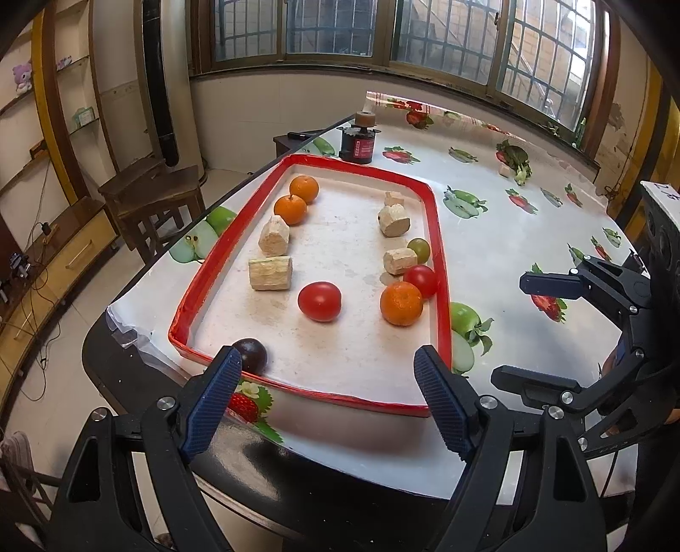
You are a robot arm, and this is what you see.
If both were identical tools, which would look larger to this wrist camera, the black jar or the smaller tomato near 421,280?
the smaller tomato
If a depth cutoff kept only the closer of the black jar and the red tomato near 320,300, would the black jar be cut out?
yes
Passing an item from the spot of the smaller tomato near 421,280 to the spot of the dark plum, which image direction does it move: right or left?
left
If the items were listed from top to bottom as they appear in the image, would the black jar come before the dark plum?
yes
